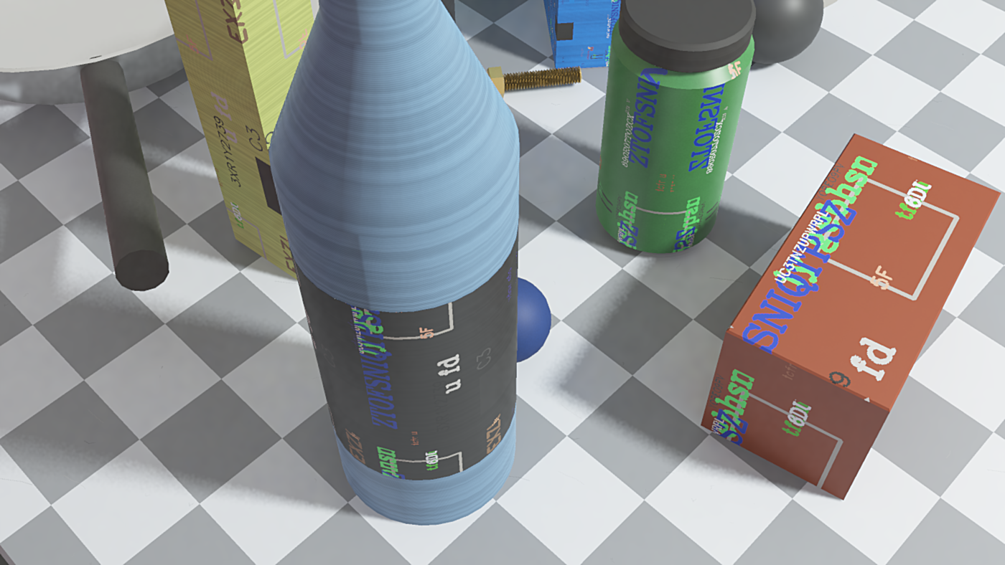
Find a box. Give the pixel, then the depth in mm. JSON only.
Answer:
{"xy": [844, 312], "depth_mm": 438}

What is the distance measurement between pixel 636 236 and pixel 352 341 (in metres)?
0.21

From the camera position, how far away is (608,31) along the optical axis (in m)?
0.61

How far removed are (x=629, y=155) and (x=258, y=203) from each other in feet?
0.56

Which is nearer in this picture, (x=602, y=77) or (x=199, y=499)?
(x=199, y=499)

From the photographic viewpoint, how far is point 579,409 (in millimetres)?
496

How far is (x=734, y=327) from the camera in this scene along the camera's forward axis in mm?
434

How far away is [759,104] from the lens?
0.62m

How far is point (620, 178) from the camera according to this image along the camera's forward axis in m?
0.52

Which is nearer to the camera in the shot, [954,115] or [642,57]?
[642,57]

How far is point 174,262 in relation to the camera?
54.9 centimetres

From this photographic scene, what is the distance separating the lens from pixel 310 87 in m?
0.30

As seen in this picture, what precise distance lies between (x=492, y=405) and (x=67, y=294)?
245mm

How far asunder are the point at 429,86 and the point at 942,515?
0.993ft

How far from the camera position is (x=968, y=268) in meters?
0.55

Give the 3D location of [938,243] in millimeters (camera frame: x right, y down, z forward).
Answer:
(180, -16, 460)

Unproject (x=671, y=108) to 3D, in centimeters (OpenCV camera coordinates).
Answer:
(7.1, -7.3, 46.8)

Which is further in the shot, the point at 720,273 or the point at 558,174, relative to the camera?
the point at 558,174
